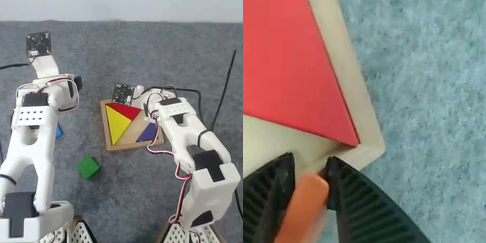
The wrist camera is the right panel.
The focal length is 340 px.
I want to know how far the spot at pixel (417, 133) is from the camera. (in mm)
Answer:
Approx. 168 mm
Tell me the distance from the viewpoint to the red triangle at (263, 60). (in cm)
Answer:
Approx. 11.4 cm
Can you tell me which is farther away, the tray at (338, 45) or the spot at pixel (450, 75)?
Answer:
The spot at pixel (450, 75)
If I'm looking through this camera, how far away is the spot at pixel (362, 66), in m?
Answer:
Approx. 0.143 m
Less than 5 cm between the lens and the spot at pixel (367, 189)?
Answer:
No
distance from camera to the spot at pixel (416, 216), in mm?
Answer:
Approx. 181 mm
